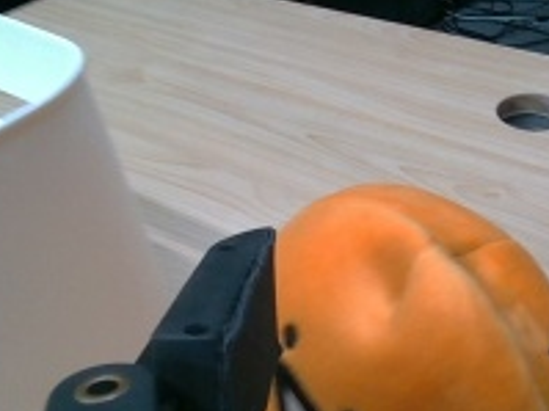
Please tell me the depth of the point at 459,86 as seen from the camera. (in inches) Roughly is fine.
The point at 459,86 sits about 17 in away.
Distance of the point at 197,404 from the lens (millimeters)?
71 mm.
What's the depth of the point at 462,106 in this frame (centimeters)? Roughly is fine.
It's roughly 42 cm from the lens.
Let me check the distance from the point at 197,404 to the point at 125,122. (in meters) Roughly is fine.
About 0.42 m.
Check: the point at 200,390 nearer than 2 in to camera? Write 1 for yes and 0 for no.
0
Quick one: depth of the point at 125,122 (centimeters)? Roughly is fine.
Roughly 47 cm from the viewpoint.
